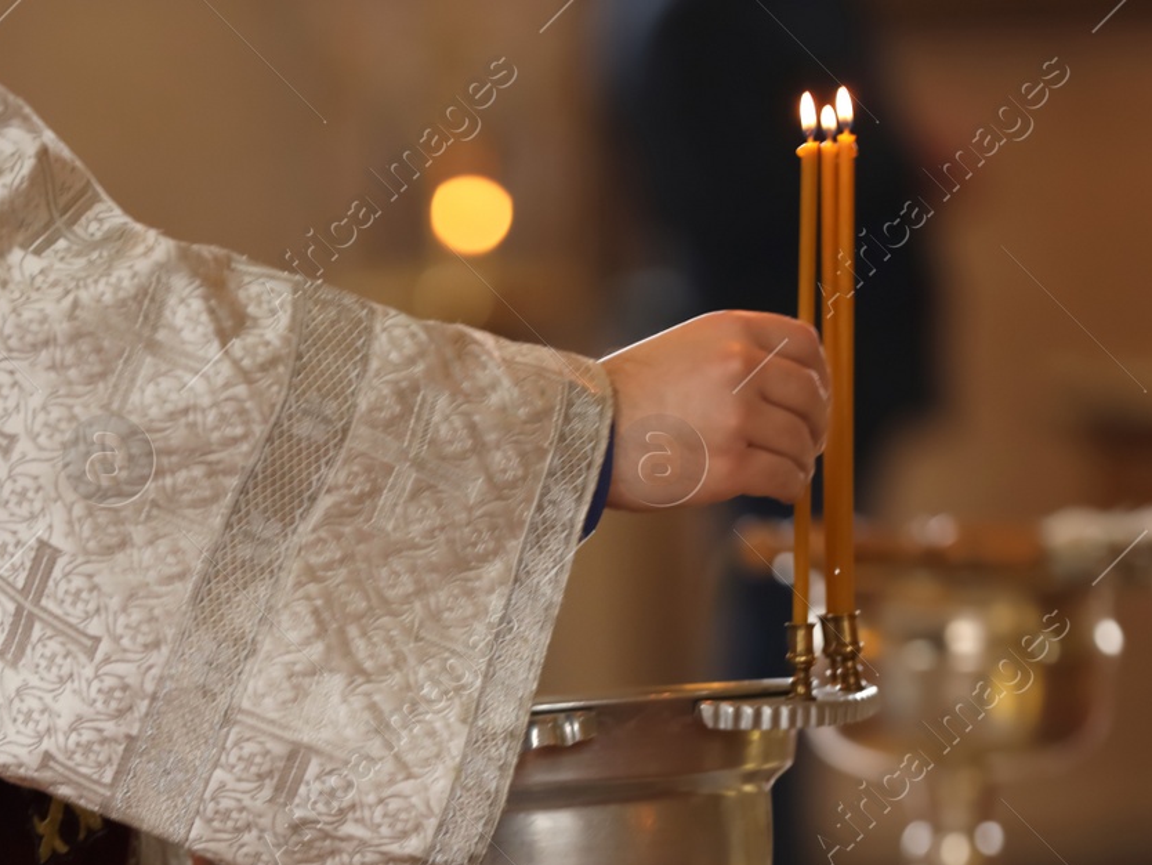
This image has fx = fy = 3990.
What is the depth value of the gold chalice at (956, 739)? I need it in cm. 241.6cm
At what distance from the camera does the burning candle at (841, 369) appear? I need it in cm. 139.4cm
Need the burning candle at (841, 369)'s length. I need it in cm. 18.3cm
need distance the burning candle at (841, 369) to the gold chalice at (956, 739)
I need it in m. 1.046m
